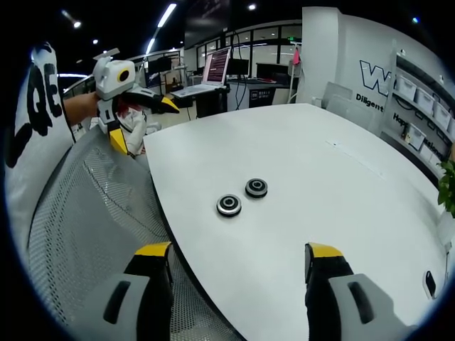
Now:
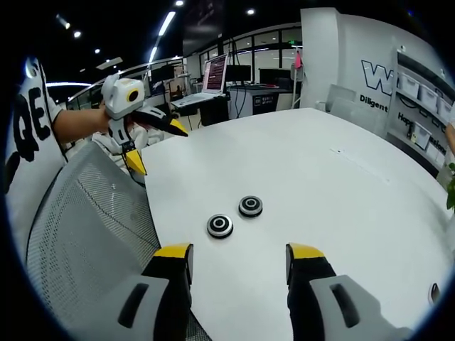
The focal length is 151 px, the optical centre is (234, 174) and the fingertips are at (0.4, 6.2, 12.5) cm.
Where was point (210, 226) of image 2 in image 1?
[220, 205]
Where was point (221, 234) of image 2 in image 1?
[230, 212]
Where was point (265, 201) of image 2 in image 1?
[269, 184]
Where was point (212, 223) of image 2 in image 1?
[222, 202]
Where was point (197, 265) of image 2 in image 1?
[206, 244]
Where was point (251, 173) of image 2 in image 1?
[254, 159]
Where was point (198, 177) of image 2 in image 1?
[203, 161]
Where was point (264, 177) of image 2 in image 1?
[266, 163]
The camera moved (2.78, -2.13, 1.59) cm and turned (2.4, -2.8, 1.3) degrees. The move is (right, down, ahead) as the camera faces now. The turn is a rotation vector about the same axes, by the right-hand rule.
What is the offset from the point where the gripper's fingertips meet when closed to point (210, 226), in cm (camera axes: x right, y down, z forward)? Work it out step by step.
In image 1: (220, 205)
Lens distortion: small
Without the rotation = (220, 205) rotated by (-2.4, 2.8, -1.3) degrees = (228, 212)
Parallax in x = 228 - 210 = 18 px
Pixels from centre = 228 - 234 = -6 px
Depth = (focal length * move right - pixels from centre * move ahead) / parallax = (151 * 2.78 - (-6) * 1.59) / 18 = (419.78 - (-9.54)) / 18 = 429.32 / 18 = 23.9 cm
Right of the camera: about -3.9 cm
Down from the camera: about 8.8 cm
Offset = (right, down, depth) - fingertips = (-3.9, 8.8, 23.9) - (0.4, 6.2, 12.5) = (-4.3, 2.6, 11.4) cm
Between the fingers? no
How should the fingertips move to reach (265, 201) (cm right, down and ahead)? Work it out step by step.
In image 1: (269, 184)
Lens distortion: small
Without the rotation = (269, 184) rotated by (-2.4, 2.8, -1.3) degrees = (277, 190)
Parallax in x = 277 - 265 = 12 px
Pixels from centre = 277 - 234 = 43 px
Depth = (focal length * move right - pixels from centre * move ahead) / parallax = (151 * 2.78 - 43 * 1.59) / 12 = (419.78 - 68.37) / 12 = 351.41 / 12 = 29.3 cm
Right of the camera: about 6.3 cm
Down from the camera: about 5.4 cm
Offset = (right, down, depth) - fingertips = (6.3, 5.4, 29.3) - (0.4, 6.2, 12.5) = (5.9, -0.8, 16.8) cm
Between the fingers? no
